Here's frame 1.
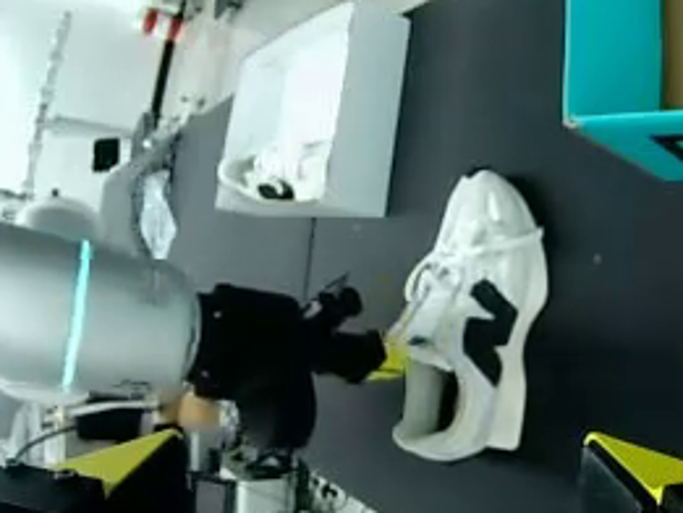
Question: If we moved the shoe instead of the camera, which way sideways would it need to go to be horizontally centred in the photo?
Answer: Left.

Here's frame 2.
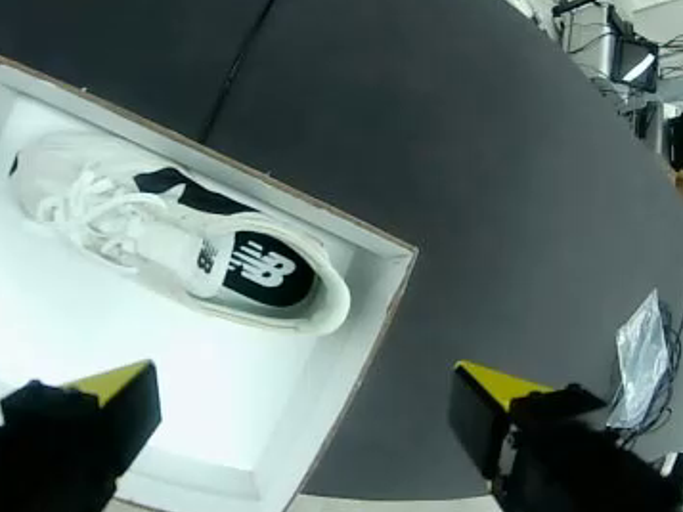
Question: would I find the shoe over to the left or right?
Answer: Left.

